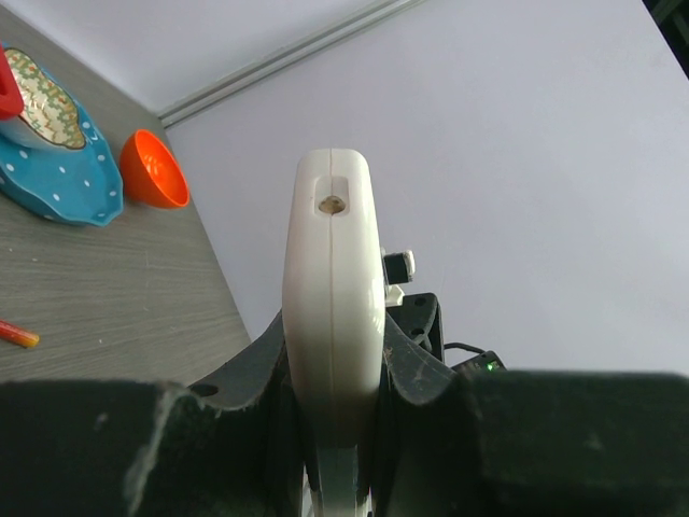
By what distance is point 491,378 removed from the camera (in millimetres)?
36

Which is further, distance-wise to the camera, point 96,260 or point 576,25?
point 576,25

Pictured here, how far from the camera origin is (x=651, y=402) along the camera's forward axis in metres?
0.035

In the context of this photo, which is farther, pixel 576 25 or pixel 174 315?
pixel 576 25

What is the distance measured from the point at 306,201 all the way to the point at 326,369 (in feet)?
0.105

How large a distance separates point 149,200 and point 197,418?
57.5 cm

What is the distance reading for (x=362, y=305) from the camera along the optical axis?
0.229ft

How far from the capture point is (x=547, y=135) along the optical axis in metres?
0.760

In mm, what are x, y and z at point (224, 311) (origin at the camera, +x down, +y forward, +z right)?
(85, 701, -201)

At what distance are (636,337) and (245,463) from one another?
83.8 cm

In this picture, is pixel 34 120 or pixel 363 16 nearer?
pixel 34 120

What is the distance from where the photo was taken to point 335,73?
81.9cm

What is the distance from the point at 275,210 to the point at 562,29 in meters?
0.632

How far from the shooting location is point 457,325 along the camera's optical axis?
2.461 feet

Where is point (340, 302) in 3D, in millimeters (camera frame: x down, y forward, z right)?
(7, 69, -1)

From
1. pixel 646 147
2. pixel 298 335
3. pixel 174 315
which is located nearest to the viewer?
pixel 298 335

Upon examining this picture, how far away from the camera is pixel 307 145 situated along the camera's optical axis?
812 mm

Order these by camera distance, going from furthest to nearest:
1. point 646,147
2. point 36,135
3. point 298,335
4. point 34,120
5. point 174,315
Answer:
point 646,147, point 174,315, point 34,120, point 36,135, point 298,335

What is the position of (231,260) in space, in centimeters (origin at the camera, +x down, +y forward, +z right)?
(-0.1, 80.6, -21.7)

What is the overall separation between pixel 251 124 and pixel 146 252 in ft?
1.285

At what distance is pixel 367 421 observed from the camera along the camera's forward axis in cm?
8.2

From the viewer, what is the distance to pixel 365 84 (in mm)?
809

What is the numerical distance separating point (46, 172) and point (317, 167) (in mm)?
434
